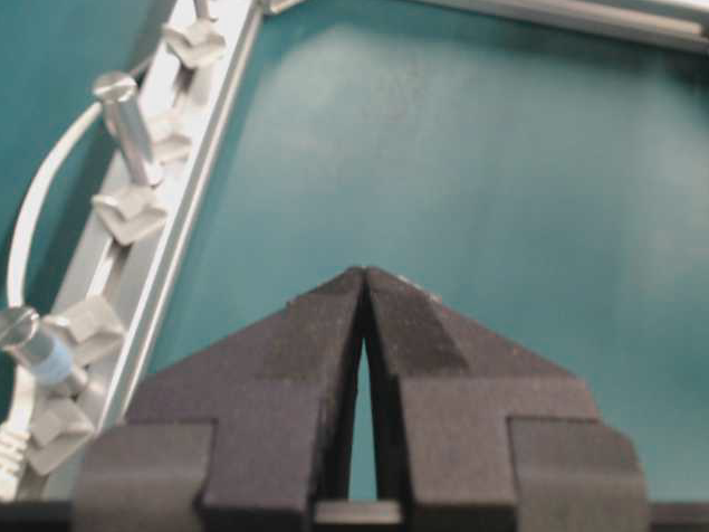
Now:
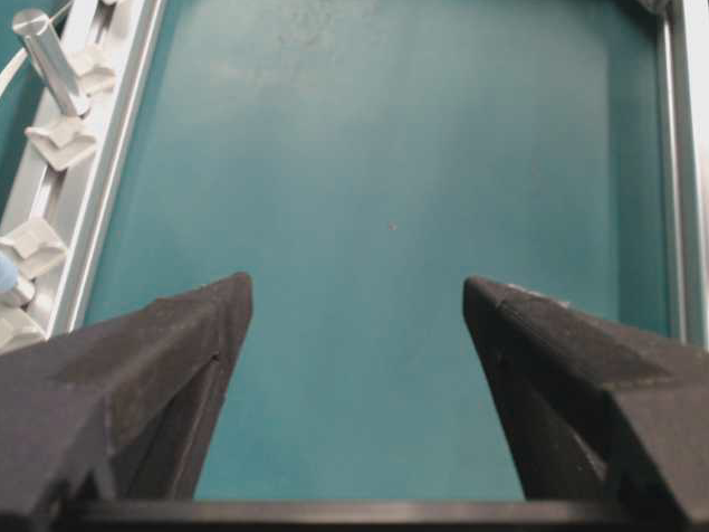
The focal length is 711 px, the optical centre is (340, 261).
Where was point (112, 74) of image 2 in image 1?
[188, 142]
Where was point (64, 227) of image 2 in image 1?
[124, 308]
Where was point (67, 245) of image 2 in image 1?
[126, 327]
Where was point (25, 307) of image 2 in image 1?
[75, 398]
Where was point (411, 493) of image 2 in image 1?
out of view
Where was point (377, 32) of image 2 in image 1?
[468, 110]
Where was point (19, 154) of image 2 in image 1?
[81, 225]
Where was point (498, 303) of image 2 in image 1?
on the gripper
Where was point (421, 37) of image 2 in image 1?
[515, 117]
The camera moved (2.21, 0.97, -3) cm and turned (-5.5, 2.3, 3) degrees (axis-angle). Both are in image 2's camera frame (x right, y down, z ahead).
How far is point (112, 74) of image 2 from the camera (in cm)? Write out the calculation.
Match in image 1: (188, 142)
Lens distortion: small
With the camera's turn undone = (188, 142) rotated by (5.5, -2.3, -3) degrees = (146, 78)
Parallax in x = 146 - 112 = 34 px
Pixels from centre = 146 - 340 = -194 px
Depth = (focal length * move right - pixels from centre * move ahead) / parallax = (711 * 2.21 - (-194) * (-3)) / 34 = (1571.31 - 582) / 34 = 989.31 / 34 = 29.1 cm
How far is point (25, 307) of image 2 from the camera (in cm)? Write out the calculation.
Match in image 1: (75, 398)
Lens distortion: small
With the camera's turn undone = (75, 398) rotated by (5.5, -2.3, -3) degrees = (52, 344)
Parallax in y = 344 - 307 = 37 px
Pixels from centre = 344 - 261 = 83 px
Depth = (focal length * move down - pixels from centre * move ahead) / parallax = (711 * 0.97 - 83 * (-3)) / 37 = (689.67 - (-249)) / 37 = 938.67 / 37 = 25.4 cm
